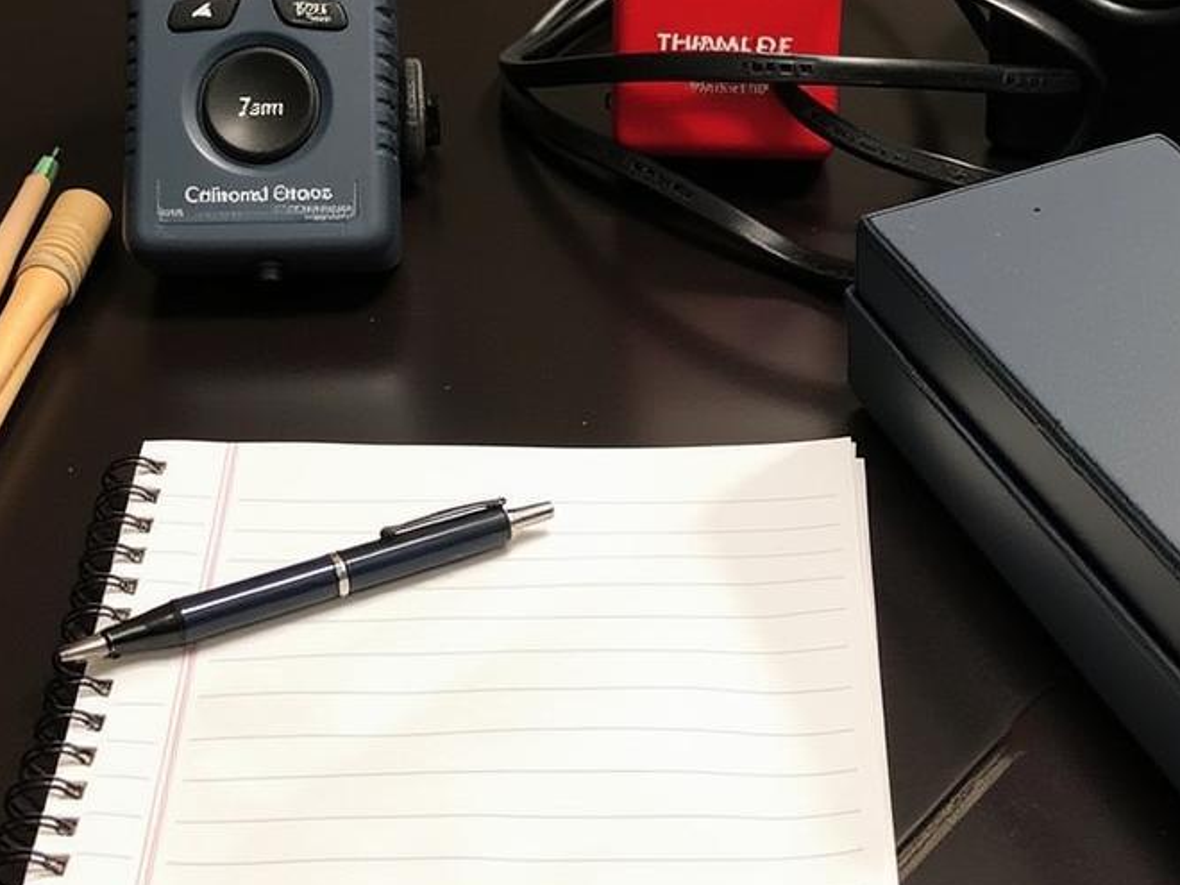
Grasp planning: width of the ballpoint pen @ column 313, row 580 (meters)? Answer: 0.013 m.
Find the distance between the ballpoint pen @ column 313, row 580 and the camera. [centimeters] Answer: 90.5 cm.
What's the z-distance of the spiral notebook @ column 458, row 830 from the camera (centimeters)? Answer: 85.1 cm.
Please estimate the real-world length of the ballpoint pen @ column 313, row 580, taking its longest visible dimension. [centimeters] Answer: 14.6 cm.
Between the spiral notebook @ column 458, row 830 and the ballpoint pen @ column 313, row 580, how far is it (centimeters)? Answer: 9.4 cm.
